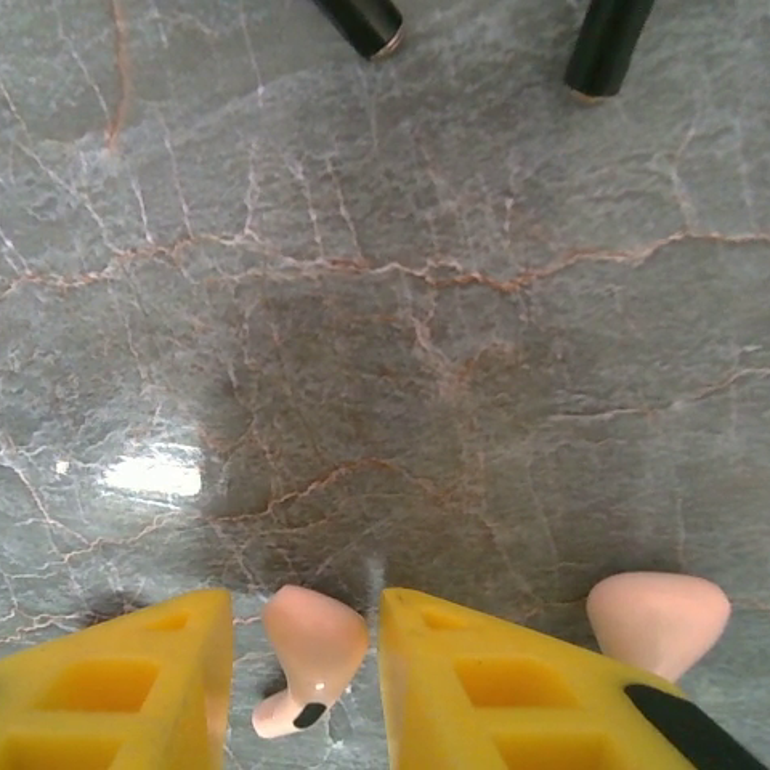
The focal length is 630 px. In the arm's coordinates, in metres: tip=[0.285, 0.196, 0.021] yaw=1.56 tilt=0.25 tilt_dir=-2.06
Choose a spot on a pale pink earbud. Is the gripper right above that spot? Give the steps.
Pale pink earbud: pixel (316, 634)
Spot straight below the gripper: (305, 615)
Error right in the image ≈ 0.003 m
Error up in the image ≈ 0.000 m
Image right, in the arm's axes = (cos(yaw), sin(yaw)) = (cos(1.56), sin(1.56)) = (0.011, 1.000)
Image up, in the arm's axes = (-sin(yaw), cos(yaw)) = (-1.000, 0.011)
Move = error right * image right + error up * image up = 0.003 * (0.011, 1.000) + 0.000 * (-1.000, 0.011) = (0.000, 0.003) m
Target = tip + move = (0.285, 0.196) + (0.000, 0.003) = (0.285, 0.199) m
Length of the move = sqrt(0.000^2 + 0.003^2) = 0.003 m
Lined up (within 0.02 m)? 0.003 < 0.02, so yes
